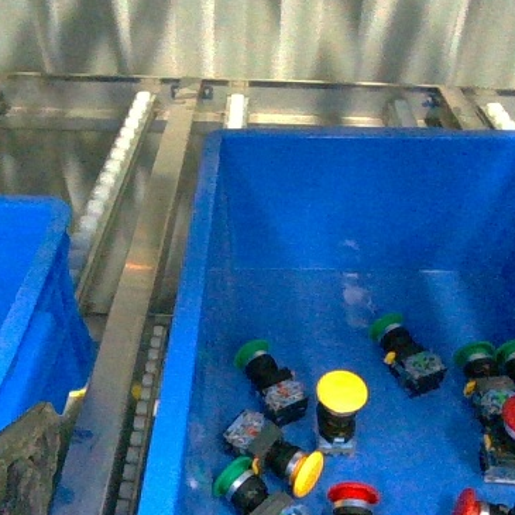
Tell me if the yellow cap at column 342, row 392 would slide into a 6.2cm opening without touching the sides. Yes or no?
yes

